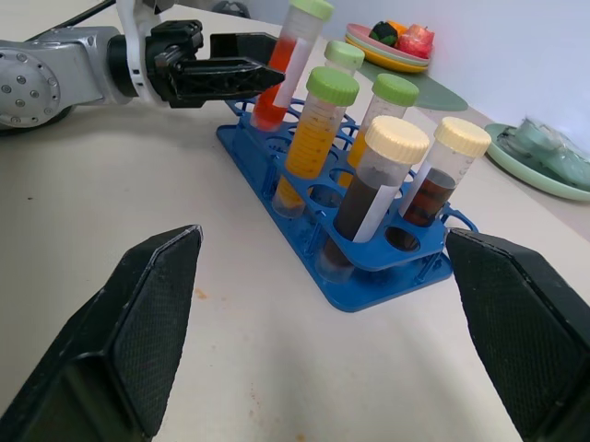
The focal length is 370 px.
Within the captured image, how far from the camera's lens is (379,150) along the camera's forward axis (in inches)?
8.00

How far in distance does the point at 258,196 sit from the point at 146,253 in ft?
0.800

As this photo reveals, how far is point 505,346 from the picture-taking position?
74 millimetres

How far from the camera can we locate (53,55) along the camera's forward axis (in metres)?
0.270

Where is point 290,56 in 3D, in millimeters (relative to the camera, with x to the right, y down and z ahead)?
(1, -129, 287)

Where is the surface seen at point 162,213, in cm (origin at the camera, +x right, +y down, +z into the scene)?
(-9.5, -0.5, 27.2)

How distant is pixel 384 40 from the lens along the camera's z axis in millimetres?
781

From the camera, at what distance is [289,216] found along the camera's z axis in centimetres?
29.7

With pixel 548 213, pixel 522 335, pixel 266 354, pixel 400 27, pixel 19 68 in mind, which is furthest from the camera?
pixel 400 27

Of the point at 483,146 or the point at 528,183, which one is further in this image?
the point at 528,183

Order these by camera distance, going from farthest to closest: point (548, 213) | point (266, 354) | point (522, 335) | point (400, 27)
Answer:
point (400, 27) → point (548, 213) → point (266, 354) → point (522, 335)

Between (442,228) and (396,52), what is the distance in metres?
0.601

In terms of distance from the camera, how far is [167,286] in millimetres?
76

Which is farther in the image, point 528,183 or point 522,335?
point 528,183

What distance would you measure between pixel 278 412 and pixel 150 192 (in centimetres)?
18.8

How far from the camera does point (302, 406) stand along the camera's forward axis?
0.619 feet

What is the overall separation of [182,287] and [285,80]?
248 mm

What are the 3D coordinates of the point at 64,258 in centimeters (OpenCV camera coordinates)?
(-13.7, 2.3, 22.0)

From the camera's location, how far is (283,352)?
21.0 cm

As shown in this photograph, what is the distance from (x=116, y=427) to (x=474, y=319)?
7.9 centimetres

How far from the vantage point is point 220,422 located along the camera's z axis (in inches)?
6.80

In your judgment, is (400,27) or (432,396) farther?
(400,27)

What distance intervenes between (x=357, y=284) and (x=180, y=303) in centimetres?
19.4
